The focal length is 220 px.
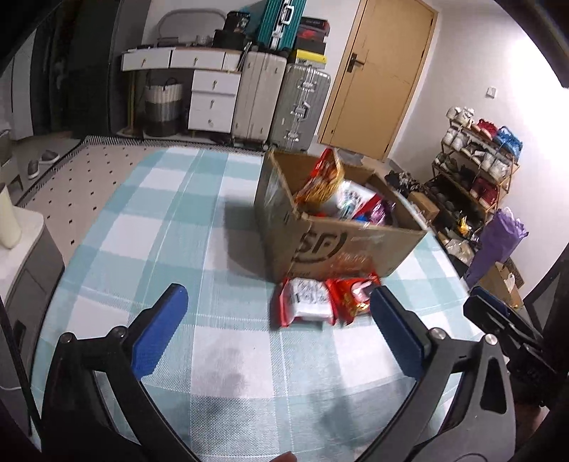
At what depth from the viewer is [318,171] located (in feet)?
0.951

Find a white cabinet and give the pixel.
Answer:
(25, 249)

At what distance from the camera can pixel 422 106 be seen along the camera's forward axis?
226.0 cm

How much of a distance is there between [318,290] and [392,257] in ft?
0.453

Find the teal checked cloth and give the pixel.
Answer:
[178,231]

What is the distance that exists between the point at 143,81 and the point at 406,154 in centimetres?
342.8

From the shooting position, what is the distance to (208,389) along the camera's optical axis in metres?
0.177

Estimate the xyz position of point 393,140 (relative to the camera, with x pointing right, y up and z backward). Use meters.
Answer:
(1.707, 1.259, -2.803)

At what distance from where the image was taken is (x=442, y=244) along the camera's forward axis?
43.43 inches

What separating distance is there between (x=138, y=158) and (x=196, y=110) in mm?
691

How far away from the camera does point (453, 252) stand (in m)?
1.090

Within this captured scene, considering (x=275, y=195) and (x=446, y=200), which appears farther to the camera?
(x=446, y=200)

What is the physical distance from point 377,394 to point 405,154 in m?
3.244

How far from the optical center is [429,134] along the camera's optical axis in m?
2.174

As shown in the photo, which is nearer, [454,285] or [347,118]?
[454,285]

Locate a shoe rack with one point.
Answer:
[477, 167]

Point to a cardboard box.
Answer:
[341,245]

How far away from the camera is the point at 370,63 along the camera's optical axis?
201.0 centimetres

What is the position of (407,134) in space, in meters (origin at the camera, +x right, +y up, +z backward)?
(1.876, 1.322, -2.632)

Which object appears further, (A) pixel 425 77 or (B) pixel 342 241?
(A) pixel 425 77

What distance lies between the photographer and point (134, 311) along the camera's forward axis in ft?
0.707

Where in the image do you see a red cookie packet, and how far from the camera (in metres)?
[350,295], 0.288 metres

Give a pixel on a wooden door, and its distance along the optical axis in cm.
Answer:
(384, 71), 207.9 cm
